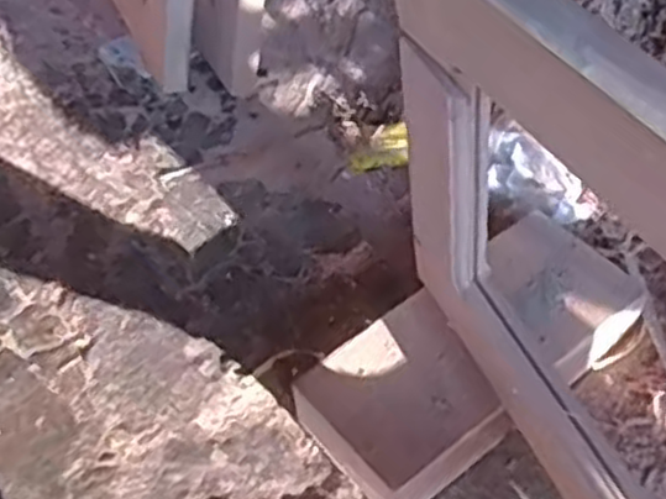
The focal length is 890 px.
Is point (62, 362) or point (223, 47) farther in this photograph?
point (223, 47)

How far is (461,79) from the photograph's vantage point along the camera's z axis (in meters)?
0.483

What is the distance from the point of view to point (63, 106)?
39.21 inches

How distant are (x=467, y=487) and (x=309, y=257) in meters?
0.270

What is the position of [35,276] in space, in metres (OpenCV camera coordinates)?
(-0.281, 0.025, 0.851)

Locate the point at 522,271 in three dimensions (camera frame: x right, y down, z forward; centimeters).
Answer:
(15.4, 1.8, 72.1)

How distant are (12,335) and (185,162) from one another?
0.822 feet

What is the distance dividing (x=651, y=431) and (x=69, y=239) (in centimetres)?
55.6

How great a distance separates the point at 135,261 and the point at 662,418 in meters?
0.483

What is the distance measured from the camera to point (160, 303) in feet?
2.705

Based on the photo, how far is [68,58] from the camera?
3.452 ft

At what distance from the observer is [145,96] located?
3.277 feet

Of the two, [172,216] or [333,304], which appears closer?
[333,304]

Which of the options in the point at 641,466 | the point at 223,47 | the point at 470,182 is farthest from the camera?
the point at 223,47

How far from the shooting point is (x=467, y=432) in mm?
635

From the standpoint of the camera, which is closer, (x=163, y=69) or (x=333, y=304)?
(x=333, y=304)

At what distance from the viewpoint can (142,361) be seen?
0.772m

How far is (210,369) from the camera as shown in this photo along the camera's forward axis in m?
0.767

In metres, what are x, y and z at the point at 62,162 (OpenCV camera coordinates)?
(-0.280, -0.090, 0.939)

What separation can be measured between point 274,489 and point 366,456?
0.096 m

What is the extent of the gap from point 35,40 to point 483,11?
785mm

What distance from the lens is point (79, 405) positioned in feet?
2.467

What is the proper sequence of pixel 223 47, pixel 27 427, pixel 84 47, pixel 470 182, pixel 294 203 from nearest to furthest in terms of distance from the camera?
pixel 470 182 < pixel 27 427 < pixel 294 203 < pixel 223 47 < pixel 84 47
